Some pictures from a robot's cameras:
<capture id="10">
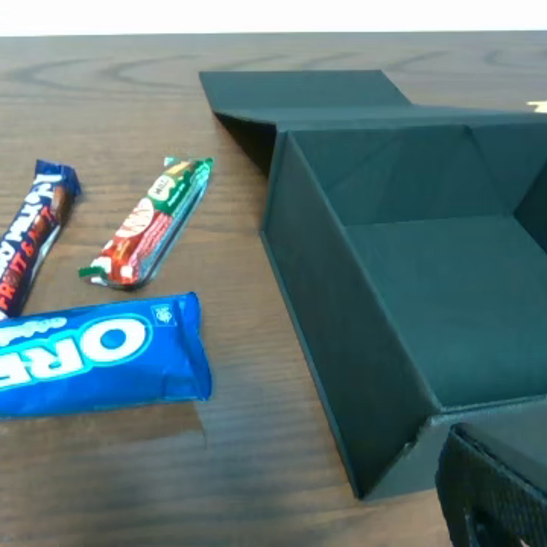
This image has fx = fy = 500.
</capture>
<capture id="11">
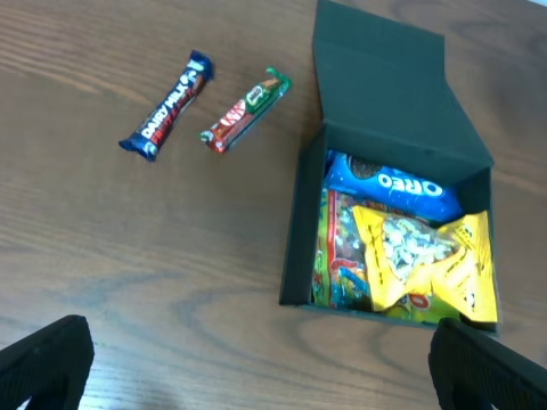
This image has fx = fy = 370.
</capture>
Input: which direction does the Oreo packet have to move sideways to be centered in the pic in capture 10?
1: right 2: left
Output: 1
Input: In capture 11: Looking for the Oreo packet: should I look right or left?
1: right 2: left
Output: 1
